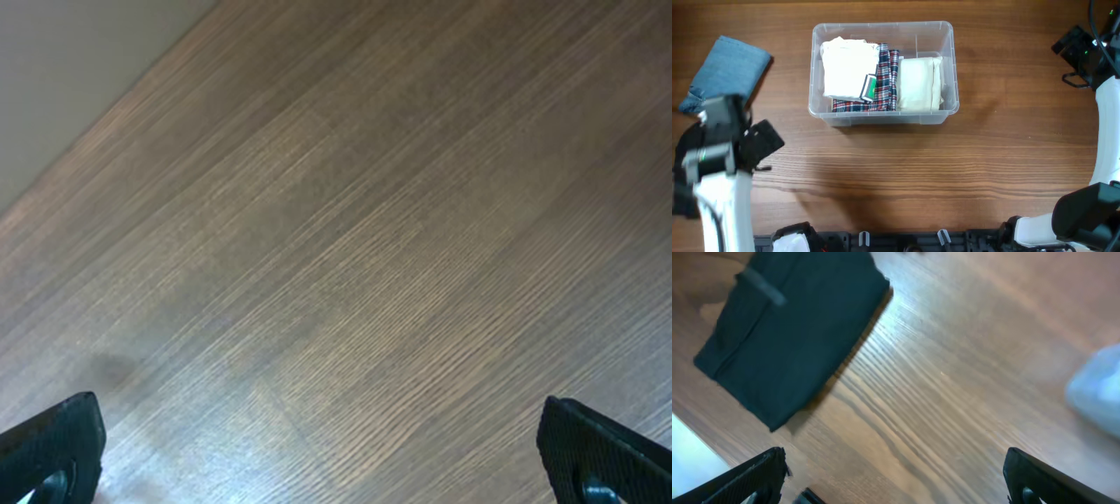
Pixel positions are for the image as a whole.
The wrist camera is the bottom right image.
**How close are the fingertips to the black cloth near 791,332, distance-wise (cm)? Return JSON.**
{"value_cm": 22.8}

